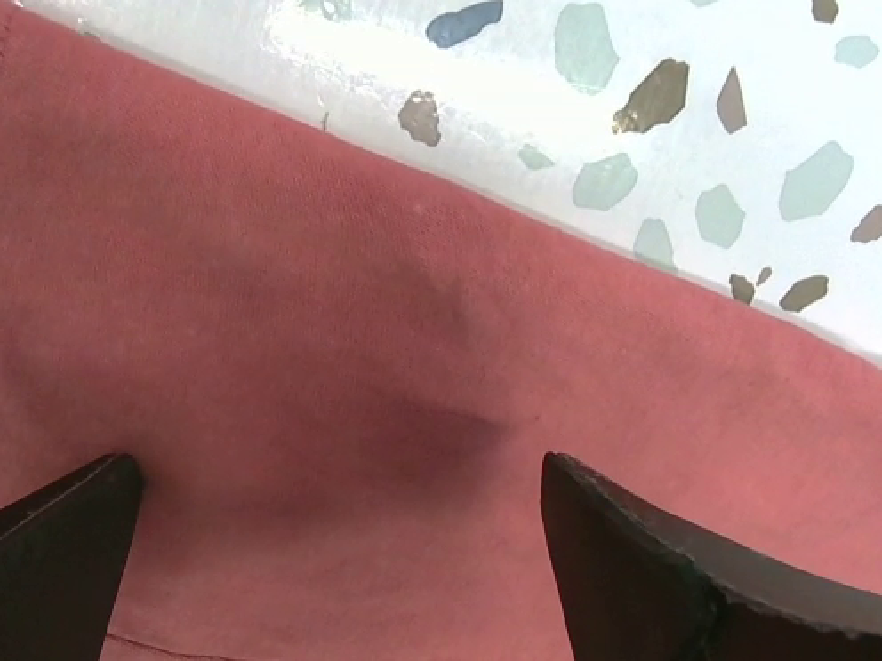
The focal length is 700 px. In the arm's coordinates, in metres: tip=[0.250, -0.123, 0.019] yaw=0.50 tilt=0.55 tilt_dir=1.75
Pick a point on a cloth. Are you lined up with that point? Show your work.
Cloth: at (80, 254)
Spot straight below the gripper: (331, 454)
Error right in the image ≈ -0.048 m
Error up in the image ≈ 0.046 m
Image right, in the arm's axes = (cos(yaw), sin(yaw)) = (cos(0.50), sin(0.50)) = (0.878, 0.479)
Image up, in the arm's axes = (-sin(yaw), cos(yaw)) = (-0.479, 0.878)
Move = error right × image right + error up × image up = -0.048 × (0.878, 0.479) + 0.046 × (-0.479, 0.878) = (-0.064, 0.017) m
New position = tip + move = (0.250, -0.123) + (-0.064, 0.017) = (0.186, -0.106) m
Length of the move = √((-0.064)² + 0.017²) = 0.066 m
Lined up (within 0.02 m)? 0.066 ≥ 0.02, so no
